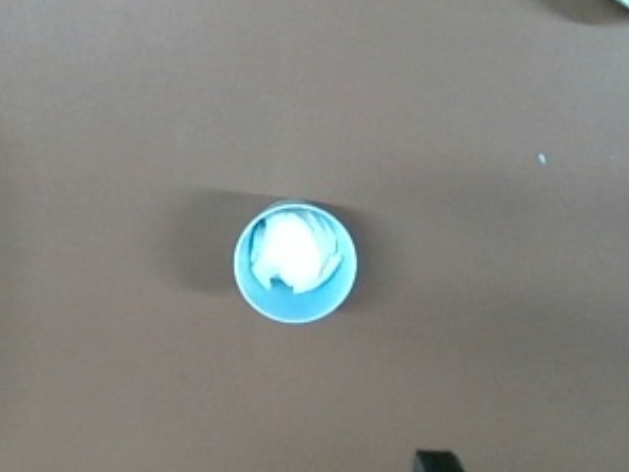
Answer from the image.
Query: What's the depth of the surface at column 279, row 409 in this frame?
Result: About 62.8 cm.
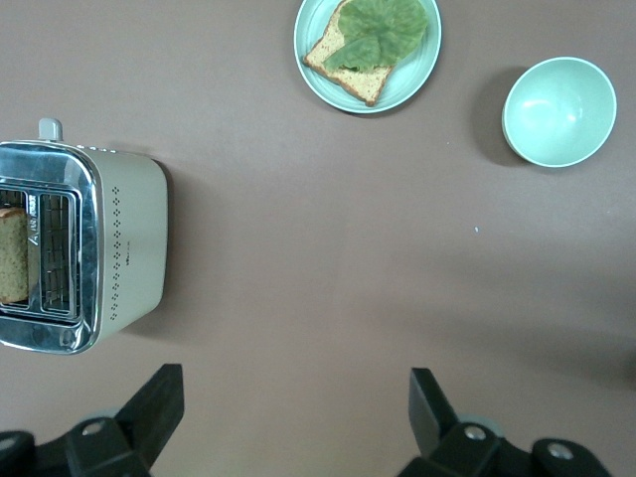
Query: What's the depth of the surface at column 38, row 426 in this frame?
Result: About 68.1 cm.
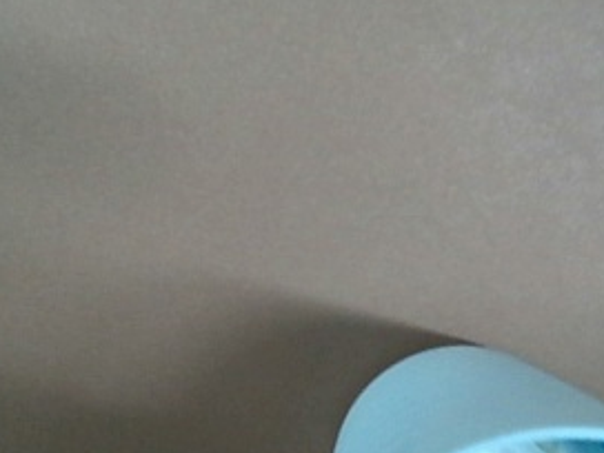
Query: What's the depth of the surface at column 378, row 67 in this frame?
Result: About 18.5 cm.
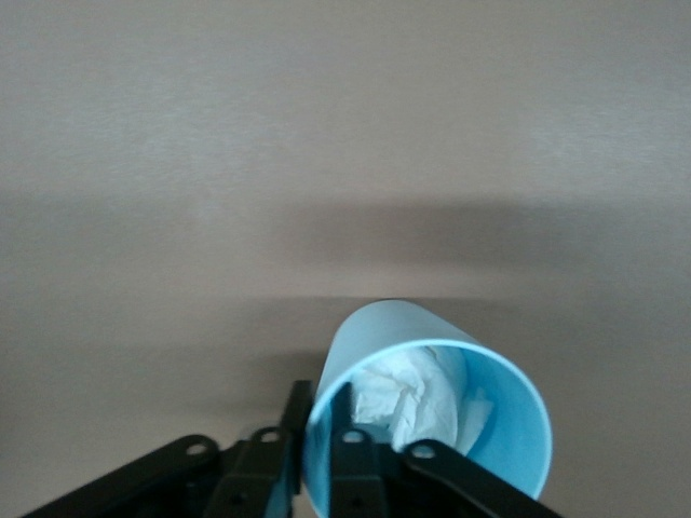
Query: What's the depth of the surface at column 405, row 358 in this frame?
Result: About 17.2 cm.
